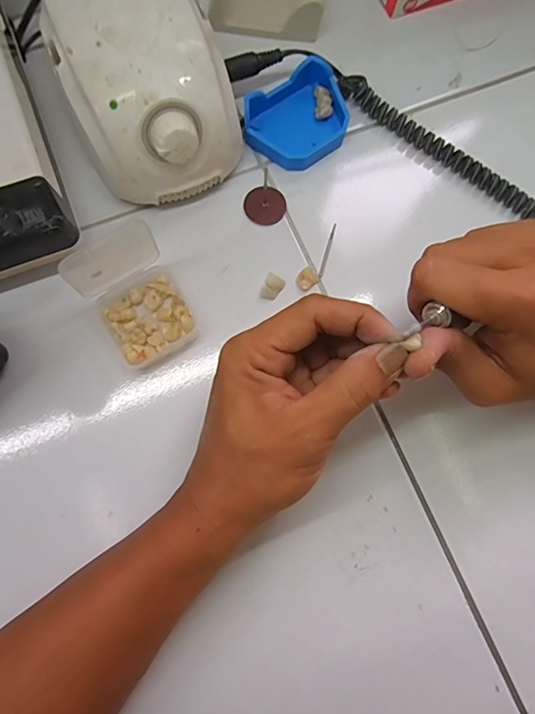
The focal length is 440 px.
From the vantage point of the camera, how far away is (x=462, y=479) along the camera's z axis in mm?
297

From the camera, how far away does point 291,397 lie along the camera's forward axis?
233mm

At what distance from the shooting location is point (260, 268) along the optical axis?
1.041 ft

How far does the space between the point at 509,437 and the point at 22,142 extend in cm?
35.3

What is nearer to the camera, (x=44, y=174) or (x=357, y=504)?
(x=44, y=174)

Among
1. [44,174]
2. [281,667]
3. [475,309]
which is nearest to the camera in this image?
[475,309]

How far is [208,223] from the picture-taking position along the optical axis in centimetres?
31.6

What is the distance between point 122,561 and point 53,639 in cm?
4.4

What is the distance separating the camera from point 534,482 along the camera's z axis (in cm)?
29.7

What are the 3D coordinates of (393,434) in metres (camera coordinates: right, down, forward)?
(0.084, 0.051, 0.302)

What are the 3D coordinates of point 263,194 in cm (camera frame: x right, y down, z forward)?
(-0.3, -12.0, 32.3)

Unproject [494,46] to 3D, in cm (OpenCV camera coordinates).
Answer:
(20.3, -27.6, 37.9)

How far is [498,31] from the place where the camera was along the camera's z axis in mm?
363

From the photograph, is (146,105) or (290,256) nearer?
(146,105)

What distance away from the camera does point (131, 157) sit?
275mm

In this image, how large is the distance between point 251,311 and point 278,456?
0.414ft

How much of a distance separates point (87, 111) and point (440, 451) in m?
0.31

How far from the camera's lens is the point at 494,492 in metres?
0.30

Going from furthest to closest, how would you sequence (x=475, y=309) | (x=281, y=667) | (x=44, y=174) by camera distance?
(x=281, y=667) → (x=44, y=174) → (x=475, y=309)

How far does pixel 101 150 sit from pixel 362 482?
272 millimetres

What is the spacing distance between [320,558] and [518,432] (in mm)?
153

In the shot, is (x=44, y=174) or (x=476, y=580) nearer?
(x=44, y=174)

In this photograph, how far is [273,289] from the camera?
1.010 feet
